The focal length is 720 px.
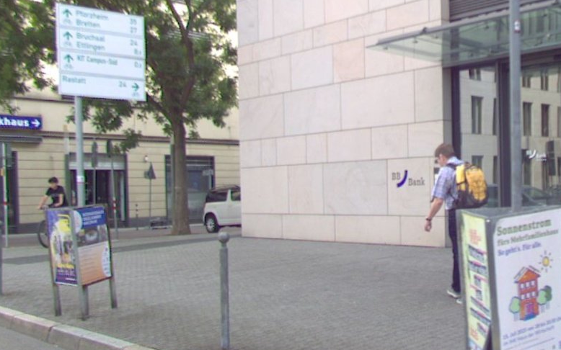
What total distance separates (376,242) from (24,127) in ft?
73.3

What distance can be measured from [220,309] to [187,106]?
16206mm

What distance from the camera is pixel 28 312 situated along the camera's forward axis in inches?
378

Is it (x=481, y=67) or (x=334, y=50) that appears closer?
(x=481, y=67)

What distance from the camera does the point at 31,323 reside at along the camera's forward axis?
8999 mm

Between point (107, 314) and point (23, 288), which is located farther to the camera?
point (23, 288)

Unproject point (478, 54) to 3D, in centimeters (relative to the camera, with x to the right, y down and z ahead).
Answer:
(347, -207, 1227)

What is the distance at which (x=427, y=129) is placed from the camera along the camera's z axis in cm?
1350

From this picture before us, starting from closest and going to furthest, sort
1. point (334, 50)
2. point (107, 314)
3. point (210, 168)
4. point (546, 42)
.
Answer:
1. point (107, 314)
2. point (546, 42)
3. point (334, 50)
4. point (210, 168)

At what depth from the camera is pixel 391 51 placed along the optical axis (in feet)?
47.3

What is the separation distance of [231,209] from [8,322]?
16.5 metres

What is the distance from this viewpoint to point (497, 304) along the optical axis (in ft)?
24.5

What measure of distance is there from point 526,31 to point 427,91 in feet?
31.5

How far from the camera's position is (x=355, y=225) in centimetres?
1516

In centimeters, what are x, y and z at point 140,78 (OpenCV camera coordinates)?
(-163, -112, 915)

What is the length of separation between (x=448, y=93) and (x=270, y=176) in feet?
18.6

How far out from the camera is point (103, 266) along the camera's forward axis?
9.00 meters

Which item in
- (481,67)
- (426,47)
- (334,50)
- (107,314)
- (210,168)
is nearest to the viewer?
(107,314)

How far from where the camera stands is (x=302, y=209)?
16568 millimetres

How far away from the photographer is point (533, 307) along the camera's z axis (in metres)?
7.12

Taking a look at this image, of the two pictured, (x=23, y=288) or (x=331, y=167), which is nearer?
(x=23, y=288)

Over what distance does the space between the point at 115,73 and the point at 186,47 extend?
14521 millimetres

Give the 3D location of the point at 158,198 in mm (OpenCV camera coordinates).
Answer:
(-5785, 1148, 37059)
